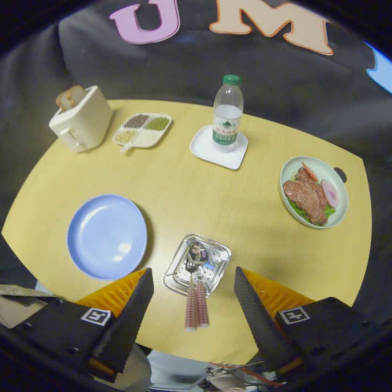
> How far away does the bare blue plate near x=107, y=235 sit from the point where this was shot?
0.361 meters
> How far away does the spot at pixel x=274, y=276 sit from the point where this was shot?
0.307 meters
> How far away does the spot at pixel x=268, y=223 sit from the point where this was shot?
0.363 meters
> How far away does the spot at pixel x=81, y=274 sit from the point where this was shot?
0.326 meters
